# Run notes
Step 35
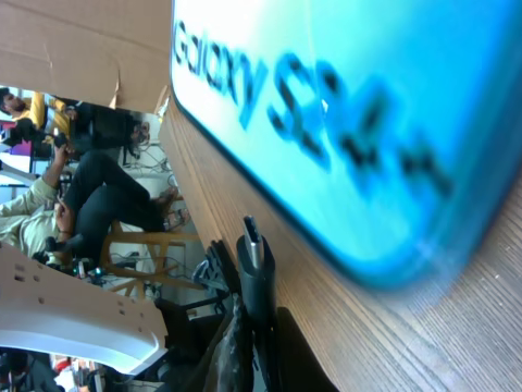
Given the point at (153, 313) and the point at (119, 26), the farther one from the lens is the point at (119, 26).
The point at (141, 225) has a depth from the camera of 224.3 cm.
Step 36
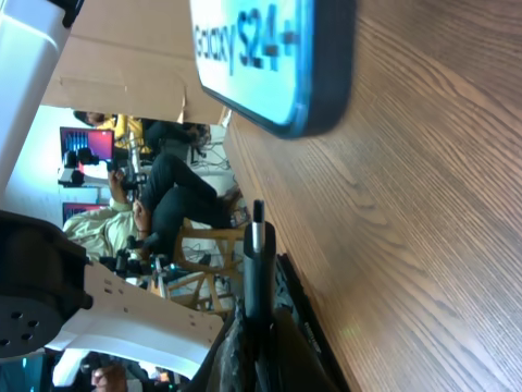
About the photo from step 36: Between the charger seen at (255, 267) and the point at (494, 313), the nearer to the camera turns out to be the charger seen at (255, 267).
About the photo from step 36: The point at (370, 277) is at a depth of 41.6 cm.
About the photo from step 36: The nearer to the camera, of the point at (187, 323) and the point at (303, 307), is the point at (187, 323).
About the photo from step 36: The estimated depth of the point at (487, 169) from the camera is 28.9 cm.
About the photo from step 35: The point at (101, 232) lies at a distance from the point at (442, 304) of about 190.5 cm.
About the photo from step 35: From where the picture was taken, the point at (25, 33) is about 65.5 cm away.
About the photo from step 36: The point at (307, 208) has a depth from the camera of 54.7 cm.
